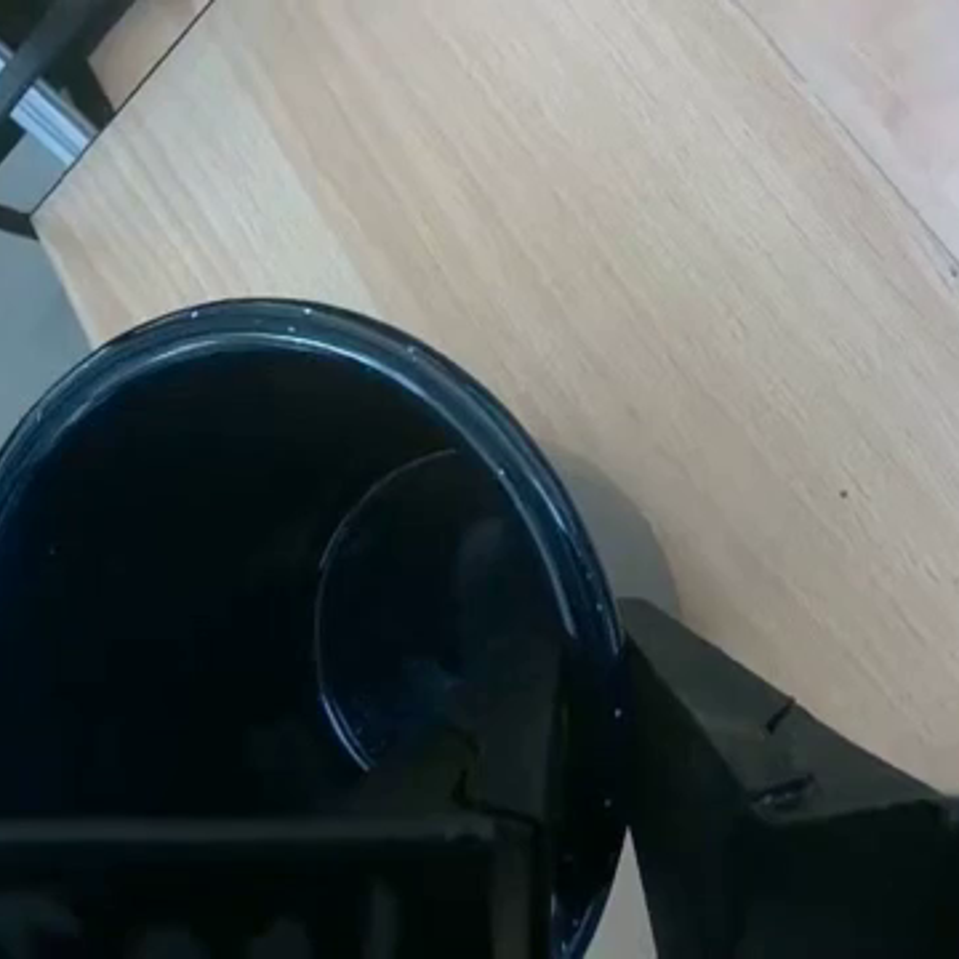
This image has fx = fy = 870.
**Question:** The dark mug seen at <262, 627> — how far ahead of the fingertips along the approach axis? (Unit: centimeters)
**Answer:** 4.2

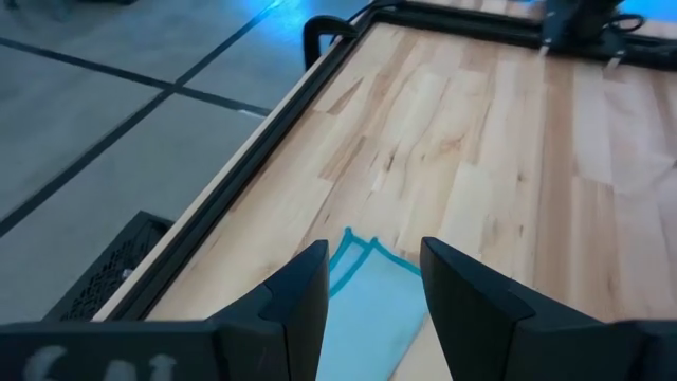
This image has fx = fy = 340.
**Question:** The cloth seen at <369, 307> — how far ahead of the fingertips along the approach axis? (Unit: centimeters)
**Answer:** 15.7

